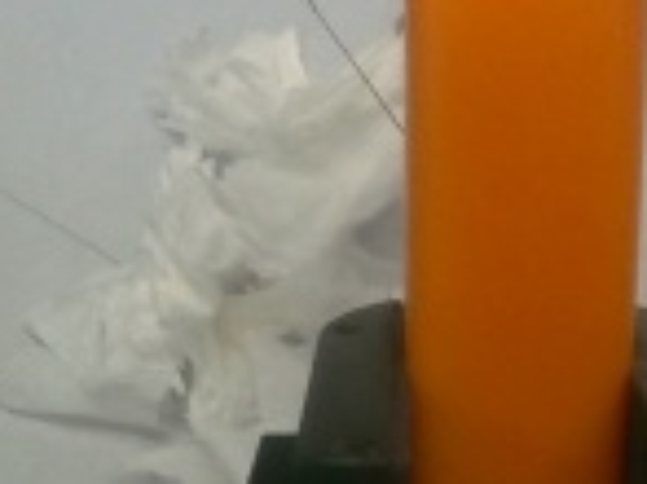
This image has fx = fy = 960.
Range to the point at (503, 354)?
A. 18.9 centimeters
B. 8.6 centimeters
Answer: B.
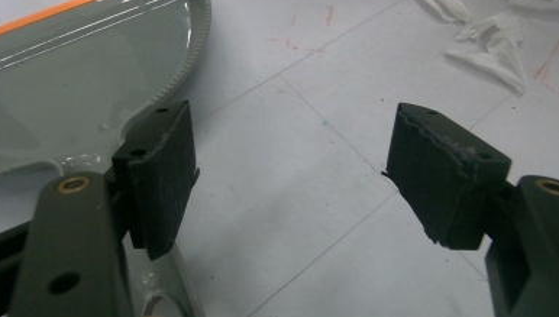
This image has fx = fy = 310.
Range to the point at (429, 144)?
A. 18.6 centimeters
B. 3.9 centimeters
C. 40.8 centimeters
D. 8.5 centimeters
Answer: D.
